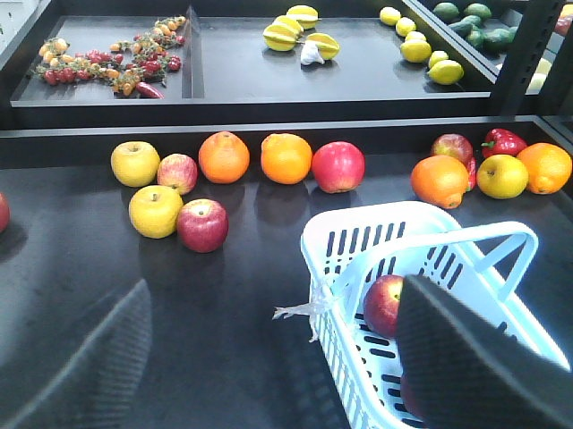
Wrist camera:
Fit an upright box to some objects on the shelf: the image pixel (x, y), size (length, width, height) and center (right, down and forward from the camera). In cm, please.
- yellow apple: [154, 210]; [7.5, 5.9, 6.5]; [-19.8, 0.5, 67.9] cm

